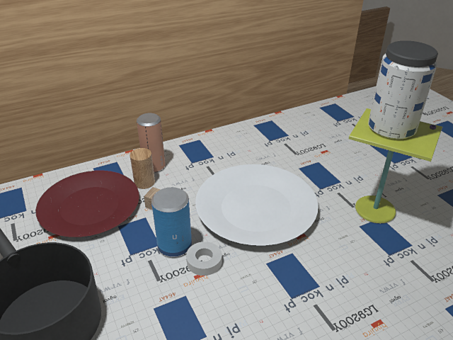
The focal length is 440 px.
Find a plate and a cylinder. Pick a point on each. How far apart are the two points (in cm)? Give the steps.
Plate: pixel (87, 203), depth ≈ 94.8 cm
Cylinder: pixel (142, 168), depth ≈ 95.8 cm
Offset across the image ≈ 13.9 cm
Depth offset = 95.8 - 94.8 = 1.0 cm
Straight-line distance = √(offset across the image² + depth offset²) = √(13.9² + 1.0²) = 13.9 cm
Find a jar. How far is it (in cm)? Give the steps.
Position in the image: (402, 88)
Edges: (386, 137), (415, 42)
Size in the image = √((415 - 386)² + (137 - 42)²) = 99 px
Physical size ≈ 16.7 cm
Distance from the camera = focal length × physical size / size in the image = 440 × 16.7 / 99 = 74.2 cm
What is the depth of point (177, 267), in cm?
81.4
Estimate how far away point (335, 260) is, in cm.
82.8
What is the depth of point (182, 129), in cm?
150.3
